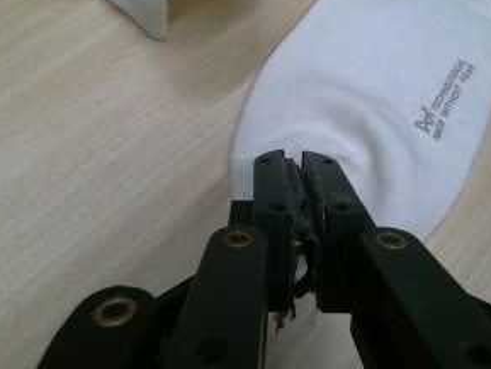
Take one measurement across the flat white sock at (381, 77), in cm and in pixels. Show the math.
Real size ≈ 8.3 cm
Opposite edges: (294, 29), (483, 133)
Apparent size = sqrt((483 - 294)^2 + (133 - 29)^2) = 216 px
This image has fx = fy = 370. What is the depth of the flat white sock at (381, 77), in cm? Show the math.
Distance = focal length * real size / apparent size = 370 * 8.3 / 216 = 14.2 cm
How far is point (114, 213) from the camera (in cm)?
10.5
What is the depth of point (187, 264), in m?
0.104
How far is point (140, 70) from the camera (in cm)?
12.3
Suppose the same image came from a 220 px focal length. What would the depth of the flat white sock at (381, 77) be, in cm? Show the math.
Distance = focal length * real size / apparent size = 220 * 8.3 / 216 = 8.5 cm
